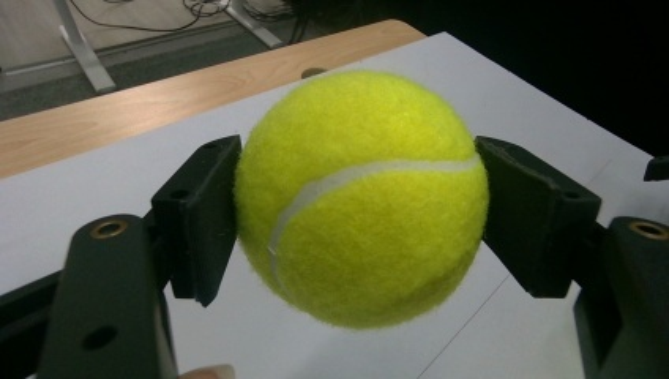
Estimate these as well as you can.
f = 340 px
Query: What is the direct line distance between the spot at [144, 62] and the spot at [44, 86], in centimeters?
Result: 37.8 cm
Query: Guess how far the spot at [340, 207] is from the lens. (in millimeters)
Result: 77 mm
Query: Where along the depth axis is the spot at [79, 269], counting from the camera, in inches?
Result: 2.5 in
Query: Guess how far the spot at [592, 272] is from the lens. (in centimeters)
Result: 7.5 cm
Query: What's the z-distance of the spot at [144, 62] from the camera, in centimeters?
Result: 151.9 cm
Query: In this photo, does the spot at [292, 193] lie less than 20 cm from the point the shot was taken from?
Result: yep
